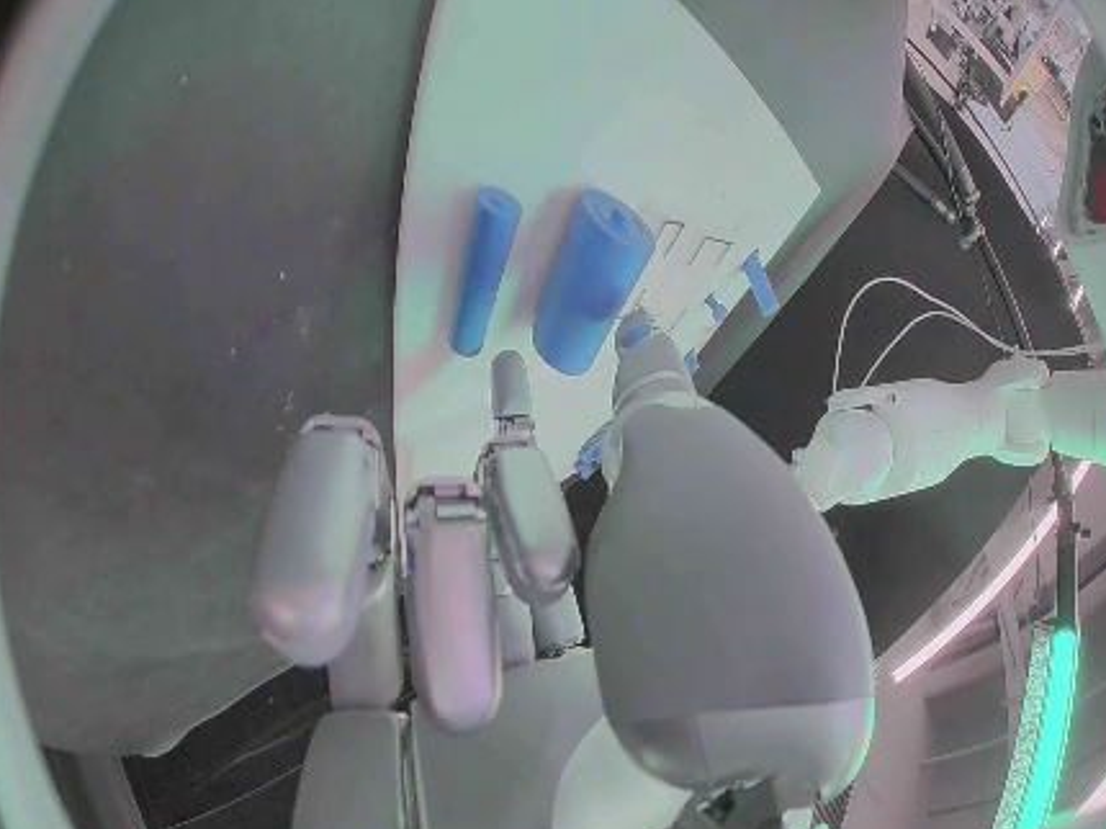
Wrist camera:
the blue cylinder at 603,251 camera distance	11.5 centimeters.
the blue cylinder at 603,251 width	2.9 centimeters.
